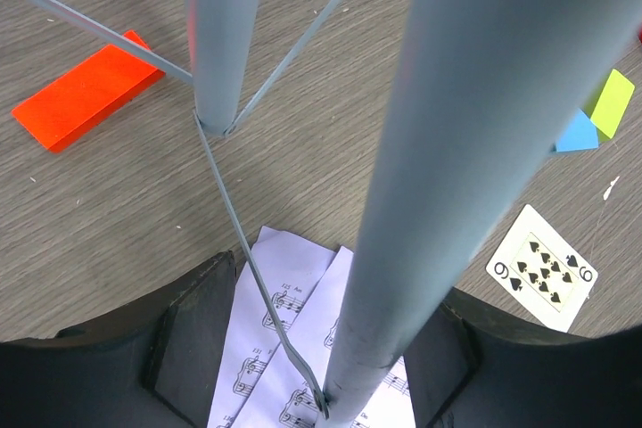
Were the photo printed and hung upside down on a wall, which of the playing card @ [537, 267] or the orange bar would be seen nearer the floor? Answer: The orange bar
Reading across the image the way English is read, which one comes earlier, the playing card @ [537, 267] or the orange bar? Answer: The orange bar
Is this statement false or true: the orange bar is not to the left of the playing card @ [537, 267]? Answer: False
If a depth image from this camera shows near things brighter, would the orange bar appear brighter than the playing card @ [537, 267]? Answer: Yes
